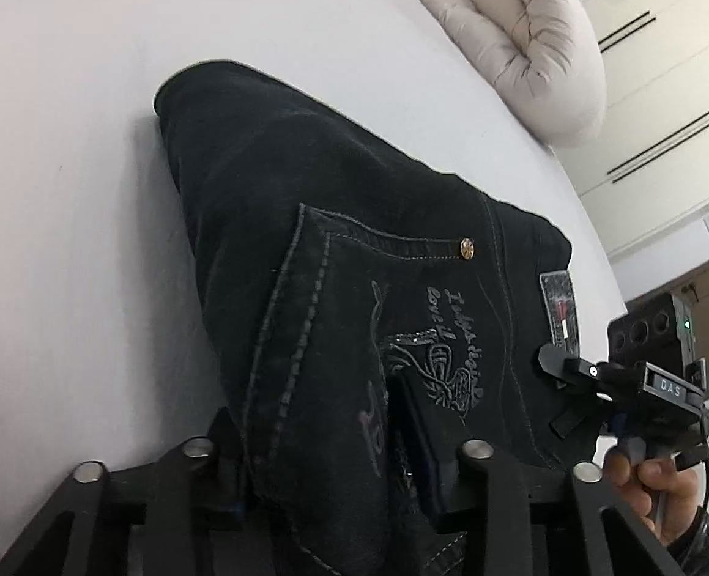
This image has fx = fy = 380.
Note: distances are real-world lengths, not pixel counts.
Straight-line distance, the point at 350,575 to the point at 241,473: 0.033 meters.
Measured from the camera, the point at 241,473 is 0.071 meters away.
The distance between the camera and the point at 193,494 comes out to 0.059 meters.
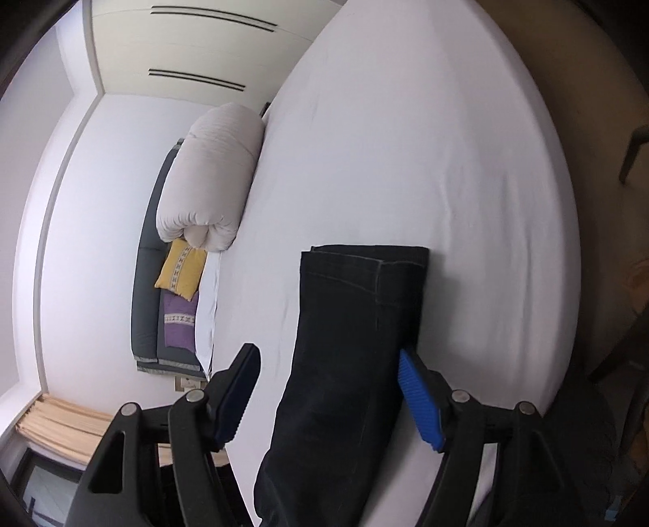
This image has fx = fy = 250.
Straight-line distance, the point at 177,196 to the point at 251,183: 0.319 meters.
Measured from the camera, the point at 135,294 is 1.505 meters away.
The distance between the camera and the point at 237,181 comes out to 0.871 meters.
